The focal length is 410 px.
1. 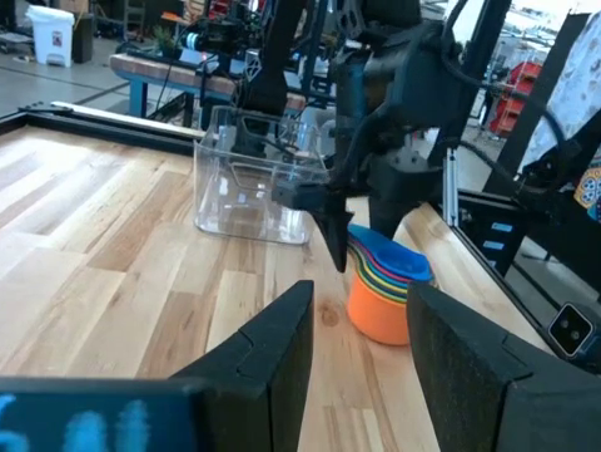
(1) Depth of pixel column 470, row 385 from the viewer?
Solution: 2.7 inches
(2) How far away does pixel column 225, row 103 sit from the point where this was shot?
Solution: 67.9 inches
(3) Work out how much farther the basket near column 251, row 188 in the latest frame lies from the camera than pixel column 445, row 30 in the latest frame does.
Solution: 7.3 inches
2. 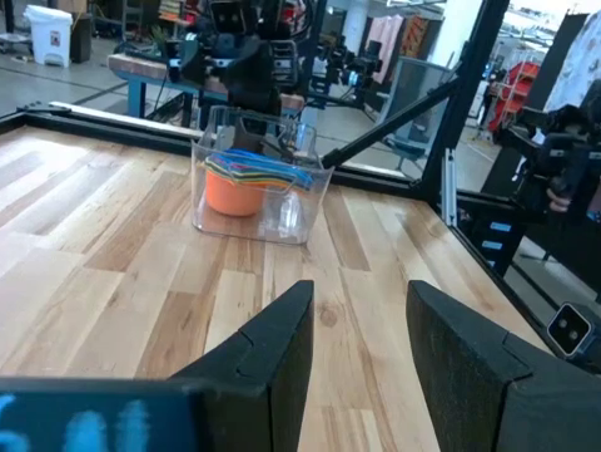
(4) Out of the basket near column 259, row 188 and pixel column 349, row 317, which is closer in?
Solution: pixel column 349, row 317
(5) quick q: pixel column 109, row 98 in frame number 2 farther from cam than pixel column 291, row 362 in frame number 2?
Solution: yes
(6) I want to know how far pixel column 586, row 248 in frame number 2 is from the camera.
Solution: 105.0 inches
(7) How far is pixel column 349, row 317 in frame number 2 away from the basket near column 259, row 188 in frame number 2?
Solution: 7.2 inches
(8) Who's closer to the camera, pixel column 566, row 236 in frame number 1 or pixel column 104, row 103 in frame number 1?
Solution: pixel column 566, row 236 in frame number 1
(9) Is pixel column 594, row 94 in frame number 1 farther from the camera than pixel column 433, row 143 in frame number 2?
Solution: yes
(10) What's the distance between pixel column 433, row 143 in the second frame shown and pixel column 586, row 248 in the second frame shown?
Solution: 102.2 inches
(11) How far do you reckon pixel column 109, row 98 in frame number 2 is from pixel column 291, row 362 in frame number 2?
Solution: 194.0 inches
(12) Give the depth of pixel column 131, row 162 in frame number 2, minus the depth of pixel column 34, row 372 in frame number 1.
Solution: 14.8 inches
